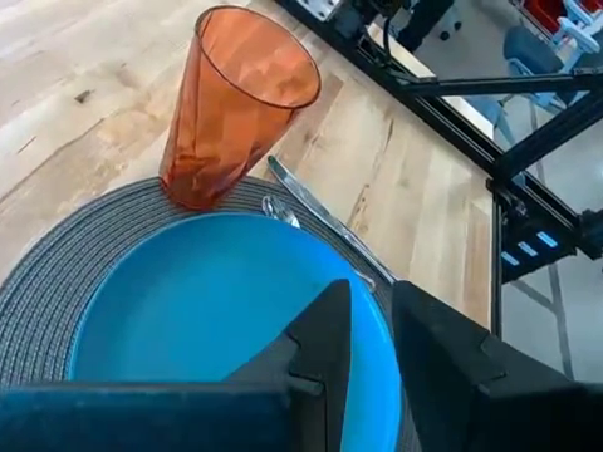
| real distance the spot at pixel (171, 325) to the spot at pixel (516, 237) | 711 millimetres |
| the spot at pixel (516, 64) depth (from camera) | 2274 millimetres |
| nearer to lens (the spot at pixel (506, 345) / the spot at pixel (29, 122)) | The spot at pixel (506, 345) |
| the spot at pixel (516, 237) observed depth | 787 millimetres |
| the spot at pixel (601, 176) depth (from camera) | 3464 millimetres |
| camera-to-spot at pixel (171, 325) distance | 323 millimetres |
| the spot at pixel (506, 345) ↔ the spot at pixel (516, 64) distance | 2701 millimetres |
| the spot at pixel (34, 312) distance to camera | 287 millimetres |
